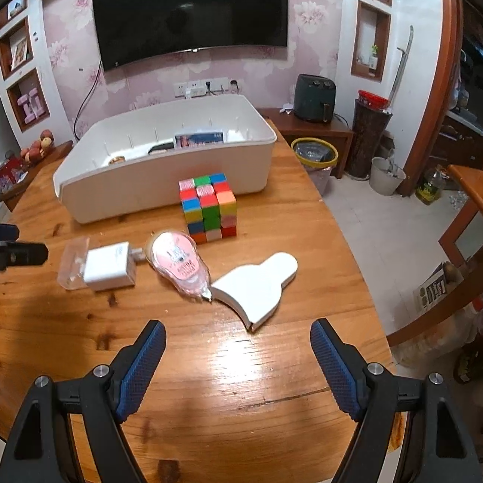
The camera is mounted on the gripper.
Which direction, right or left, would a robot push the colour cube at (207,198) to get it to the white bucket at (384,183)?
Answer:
Right
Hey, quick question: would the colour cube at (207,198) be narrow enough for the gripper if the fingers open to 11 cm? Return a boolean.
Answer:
True
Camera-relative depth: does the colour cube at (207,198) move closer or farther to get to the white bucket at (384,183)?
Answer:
Farther
